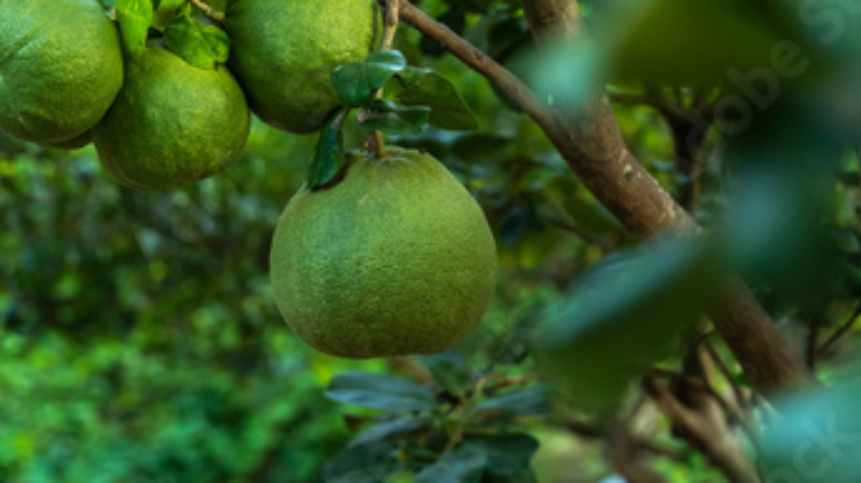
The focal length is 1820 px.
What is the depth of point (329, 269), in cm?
114.0
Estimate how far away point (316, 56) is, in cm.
118.0
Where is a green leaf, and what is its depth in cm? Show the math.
Position in the image: (379, 391)
Opposite edges: (329, 384), (434, 401)
Size in pixels = √((434 − 329)² + (401 − 384)²) = 106 px
Real size ≈ 9.6 cm
Depth = focal length × real size / size in pixels = 1820 × 9.6 / 106 = 164.8 cm
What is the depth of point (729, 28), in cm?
67.5
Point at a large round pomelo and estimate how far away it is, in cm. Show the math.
Position in the image: (384, 259)
Opposite edges: (274, 286), (491, 233)
Size in pixels = √((491 − 274)² + (286 − 233)²) = 223 px
Real size ≈ 14.1 cm
Depth = focal length × real size / size in pixels = 1820 × 14.1 / 223 = 115.1 cm
